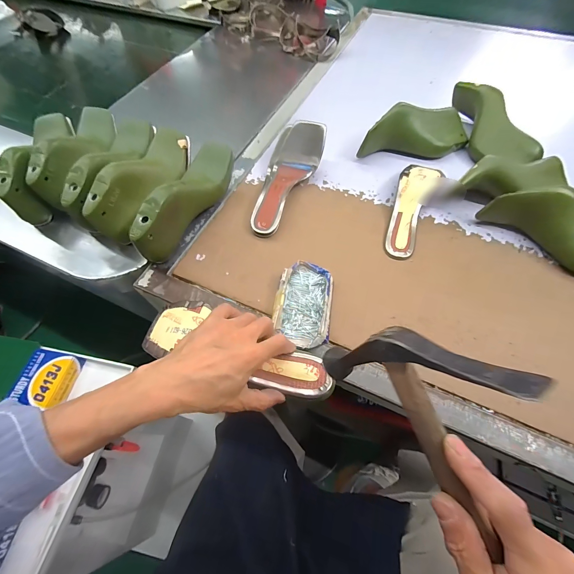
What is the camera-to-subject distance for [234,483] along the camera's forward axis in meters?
0.479

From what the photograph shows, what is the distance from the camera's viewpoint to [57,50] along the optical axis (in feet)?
3.398

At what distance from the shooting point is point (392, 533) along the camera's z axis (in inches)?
12.45

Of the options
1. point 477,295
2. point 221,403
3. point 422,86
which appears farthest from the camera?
point 422,86

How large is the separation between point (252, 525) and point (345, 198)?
0.551m

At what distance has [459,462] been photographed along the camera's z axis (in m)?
0.178

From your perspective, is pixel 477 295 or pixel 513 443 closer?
pixel 513 443

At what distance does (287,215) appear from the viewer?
20.26 inches

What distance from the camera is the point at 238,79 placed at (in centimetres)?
126.7

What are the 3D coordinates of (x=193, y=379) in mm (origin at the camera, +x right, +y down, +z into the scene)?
(-82, 82, 254)

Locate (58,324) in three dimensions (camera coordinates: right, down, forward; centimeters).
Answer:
(-92.9, 15.4, 116.7)

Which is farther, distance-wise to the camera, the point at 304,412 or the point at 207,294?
the point at 304,412

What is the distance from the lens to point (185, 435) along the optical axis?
0.897 metres

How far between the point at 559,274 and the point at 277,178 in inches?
19.41

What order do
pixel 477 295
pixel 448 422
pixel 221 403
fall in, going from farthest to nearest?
pixel 477 295 → pixel 448 422 → pixel 221 403

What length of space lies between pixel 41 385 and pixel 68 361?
4.8 cm

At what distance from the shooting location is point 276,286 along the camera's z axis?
44.7 cm

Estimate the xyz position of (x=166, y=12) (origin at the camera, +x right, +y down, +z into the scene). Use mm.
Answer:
(-418, -951, 996)

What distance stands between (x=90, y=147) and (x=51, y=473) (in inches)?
22.40

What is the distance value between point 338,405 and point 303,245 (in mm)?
576

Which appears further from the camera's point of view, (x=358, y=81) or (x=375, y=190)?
(x=358, y=81)

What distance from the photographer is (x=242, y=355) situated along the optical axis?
0.275 metres

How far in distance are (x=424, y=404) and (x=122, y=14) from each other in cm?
173.8
